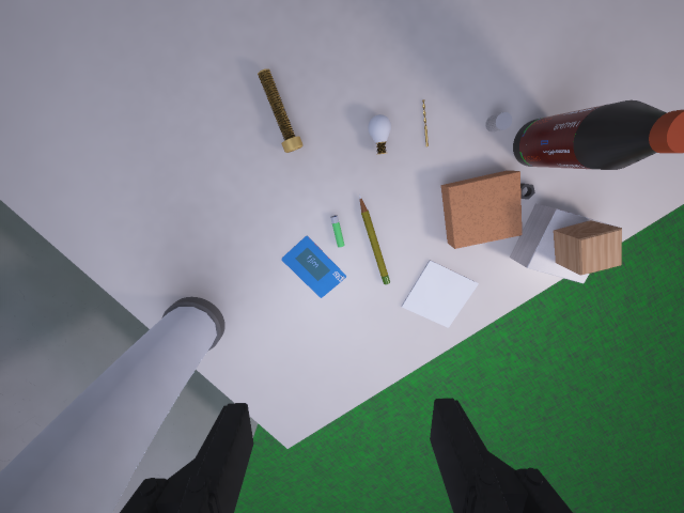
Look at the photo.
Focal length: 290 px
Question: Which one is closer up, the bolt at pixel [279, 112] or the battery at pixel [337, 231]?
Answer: the bolt

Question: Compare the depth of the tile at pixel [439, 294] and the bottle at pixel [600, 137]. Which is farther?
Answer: the tile

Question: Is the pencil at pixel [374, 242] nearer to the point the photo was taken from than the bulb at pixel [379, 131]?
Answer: no

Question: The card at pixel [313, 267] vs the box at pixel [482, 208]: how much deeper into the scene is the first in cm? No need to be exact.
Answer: approx. 6 cm

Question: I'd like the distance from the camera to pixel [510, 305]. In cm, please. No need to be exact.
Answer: approx. 45 cm

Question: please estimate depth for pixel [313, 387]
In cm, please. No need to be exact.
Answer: approx. 50 cm

